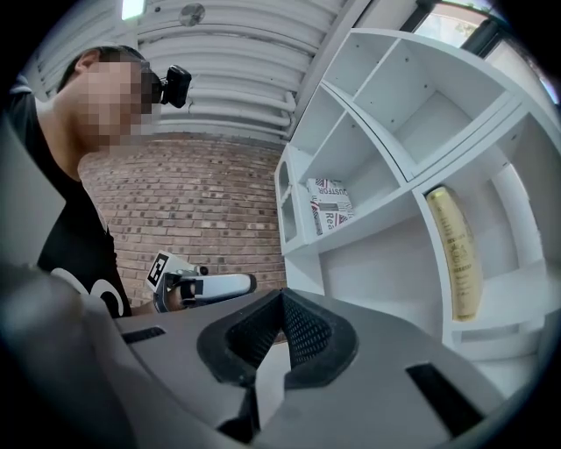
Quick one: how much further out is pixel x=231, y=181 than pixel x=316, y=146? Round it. ~0.23 m
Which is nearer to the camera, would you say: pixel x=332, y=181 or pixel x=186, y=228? pixel x=332, y=181
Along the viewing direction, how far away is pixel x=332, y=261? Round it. ~0.78 m
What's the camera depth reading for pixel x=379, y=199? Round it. ~0.46 m
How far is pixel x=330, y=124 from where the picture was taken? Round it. ~0.62 m
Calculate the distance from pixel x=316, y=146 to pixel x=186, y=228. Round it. ~1.00 m
